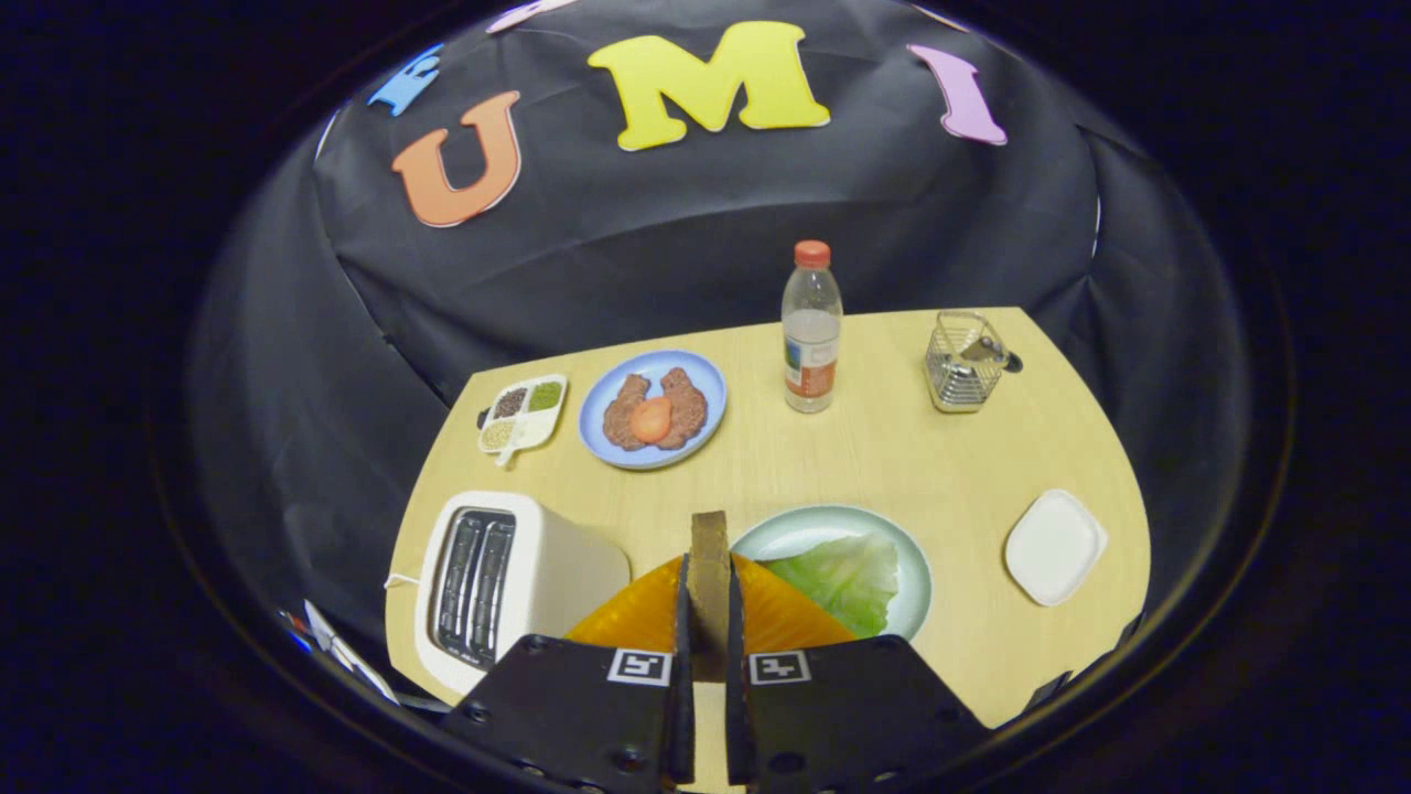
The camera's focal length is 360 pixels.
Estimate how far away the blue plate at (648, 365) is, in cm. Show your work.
Real size ≈ 21.1 cm
Edges: (582, 438), (723, 382)
Size in pixels = √((723 - 582)² + (438 - 382)²) = 152 px
Depth = focal length × real size / size in pixels = 360 × 21.1 / 152 = 50.0 cm
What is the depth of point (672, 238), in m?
0.58
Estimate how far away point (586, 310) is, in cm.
67.2
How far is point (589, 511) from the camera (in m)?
0.39
